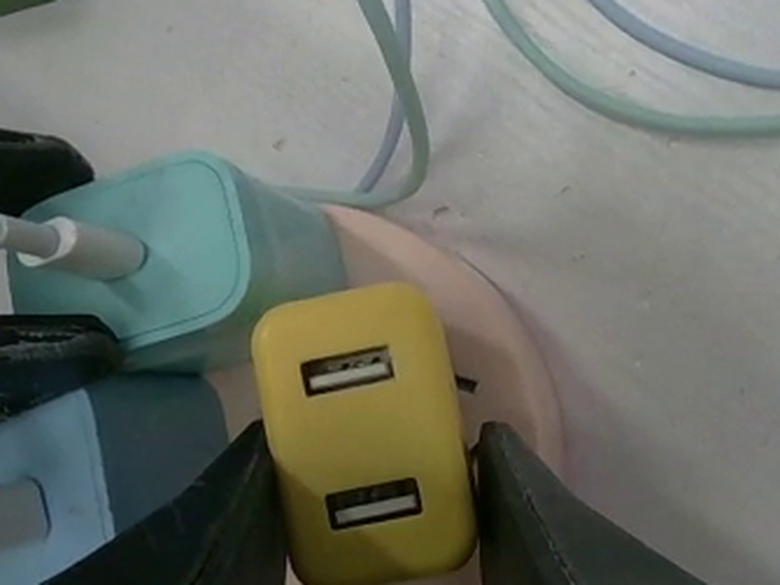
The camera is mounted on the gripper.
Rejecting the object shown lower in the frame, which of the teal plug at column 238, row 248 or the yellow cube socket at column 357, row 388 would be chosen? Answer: the teal plug
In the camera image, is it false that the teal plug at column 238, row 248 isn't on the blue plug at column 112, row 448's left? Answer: no
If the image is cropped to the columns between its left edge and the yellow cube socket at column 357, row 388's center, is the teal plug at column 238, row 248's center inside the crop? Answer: yes
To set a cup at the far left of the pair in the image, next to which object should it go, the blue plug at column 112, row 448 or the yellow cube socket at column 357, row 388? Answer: the blue plug
